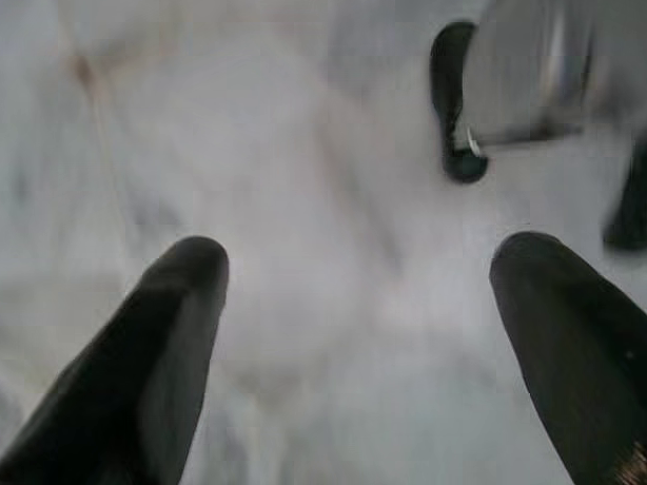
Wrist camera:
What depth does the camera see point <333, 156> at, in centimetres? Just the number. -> 56.6
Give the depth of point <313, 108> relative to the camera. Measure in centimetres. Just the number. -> 55.6
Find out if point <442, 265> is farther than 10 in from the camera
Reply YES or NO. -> YES.
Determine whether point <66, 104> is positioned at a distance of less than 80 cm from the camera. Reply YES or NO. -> YES.
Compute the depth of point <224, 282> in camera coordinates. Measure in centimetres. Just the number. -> 10.2
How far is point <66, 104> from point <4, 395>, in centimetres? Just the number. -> 62.1
